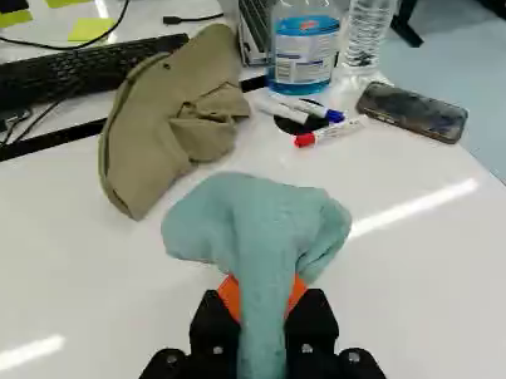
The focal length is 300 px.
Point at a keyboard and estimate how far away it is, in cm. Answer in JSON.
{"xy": [48, 80], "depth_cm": 47.7}
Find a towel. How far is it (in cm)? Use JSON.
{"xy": [260, 225], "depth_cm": 13.3}
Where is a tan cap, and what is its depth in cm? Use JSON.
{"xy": [168, 124], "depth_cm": 41.3}
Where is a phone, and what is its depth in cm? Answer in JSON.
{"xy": [412, 112], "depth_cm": 46.9}
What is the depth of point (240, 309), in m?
0.125
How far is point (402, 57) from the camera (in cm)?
195.1
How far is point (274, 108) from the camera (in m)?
0.470
